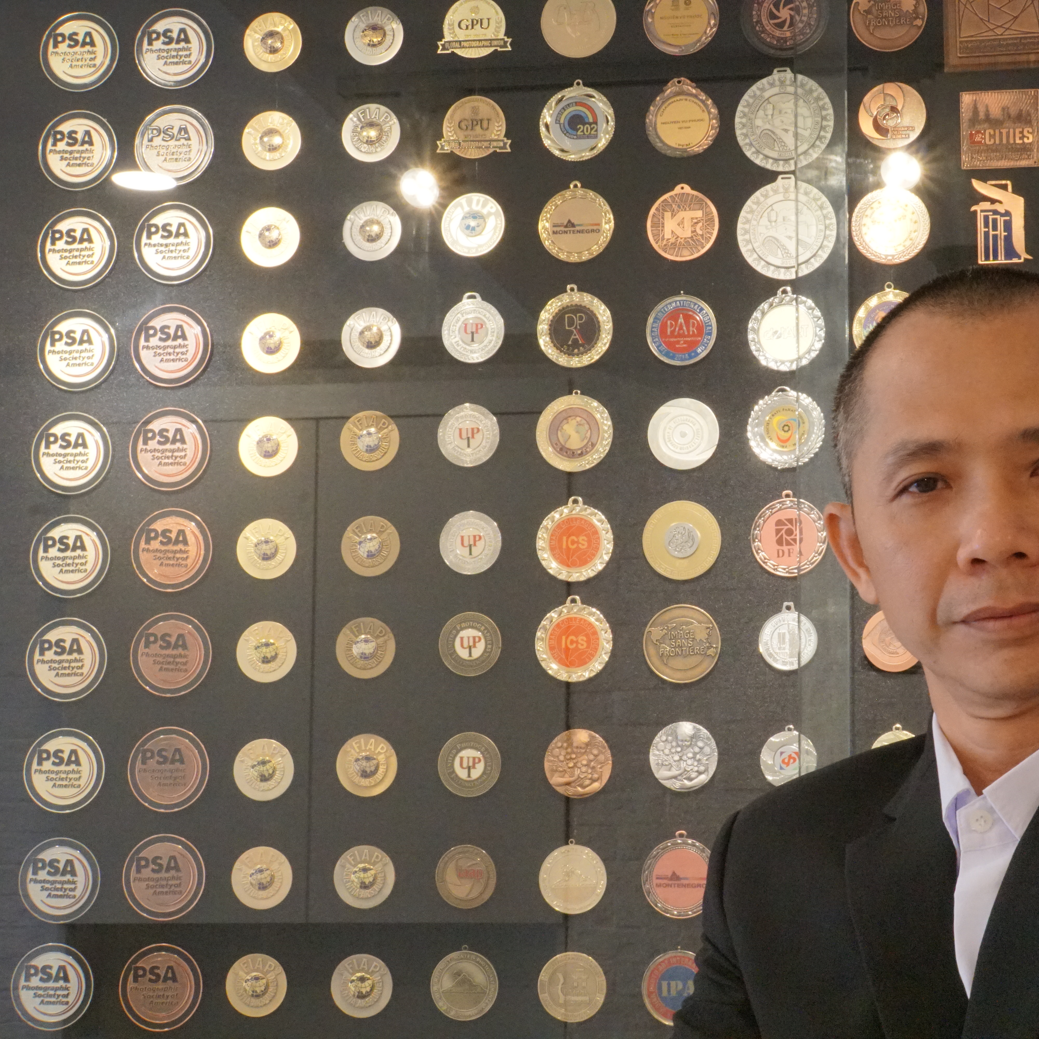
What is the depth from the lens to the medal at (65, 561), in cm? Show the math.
Edges: (69, 515), (69, 597)
Real size parallel to the image plane ≈ 6.9 cm
Size in the image = 597 − 515 = 82 px
Focal length ≈ 2380 px
Depth = focal length × real size / size in the image = 2380 × 6.9 / 82 = 200.3 cm
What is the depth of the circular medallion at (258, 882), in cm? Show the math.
Edges: (261, 846), (261, 909)
Real size parallel to the image plane ≈ 5.3 cm
Size in the image = 909 − 846 = 63 px
Depth = focal length × real size / size in the image = 2380 × 5.3 / 63 = 200.2 cm
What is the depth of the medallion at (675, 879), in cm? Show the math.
Edges: (680, 829), (679, 918)
Real size parallel to the image plane ≈ 6.9 cm
Size in the image = √((680 − 679)² + (918 − 829)²) = 89 px
Depth = focal length × real size / size in the image = 2380 × 6.9 / 89 = 184.5 cm
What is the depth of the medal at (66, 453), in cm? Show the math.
Edges: (71, 412), (71, 494)
Real size parallel to the image plane ≈ 6.8 cm
Size in the image = 494 − 412 = 82 px
Depth = focal length × real size / size in the image = 2380 × 6.8 / 82 = 197.4 cm
